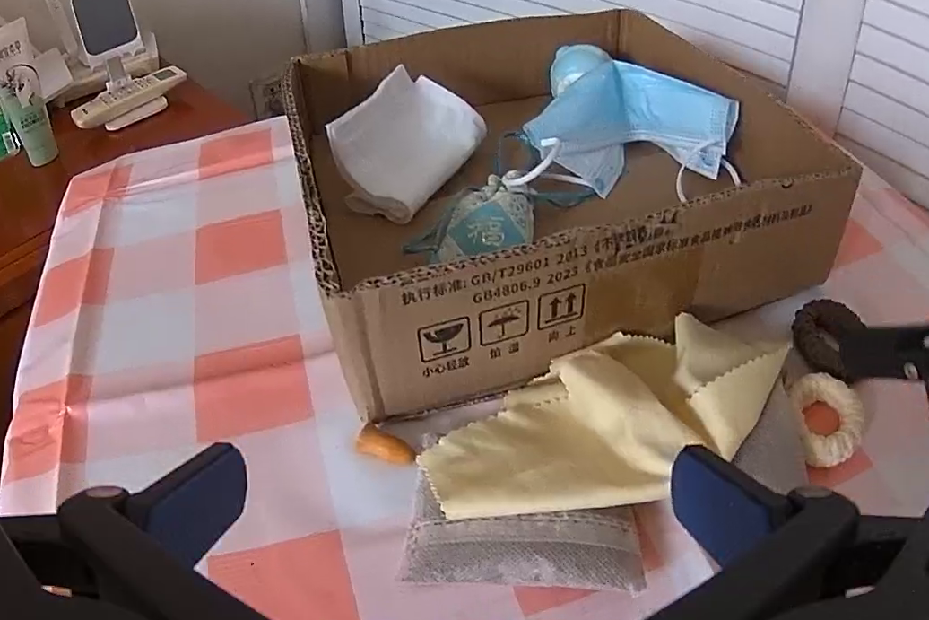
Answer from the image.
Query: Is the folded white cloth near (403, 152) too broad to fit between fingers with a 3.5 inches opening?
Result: no
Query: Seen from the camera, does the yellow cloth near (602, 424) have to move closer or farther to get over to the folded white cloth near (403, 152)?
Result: farther
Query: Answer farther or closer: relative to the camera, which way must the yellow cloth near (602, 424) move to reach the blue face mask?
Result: farther
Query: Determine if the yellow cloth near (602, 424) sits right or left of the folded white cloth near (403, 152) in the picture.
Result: right
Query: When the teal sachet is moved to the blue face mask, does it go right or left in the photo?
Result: right
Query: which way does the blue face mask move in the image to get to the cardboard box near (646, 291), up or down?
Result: down
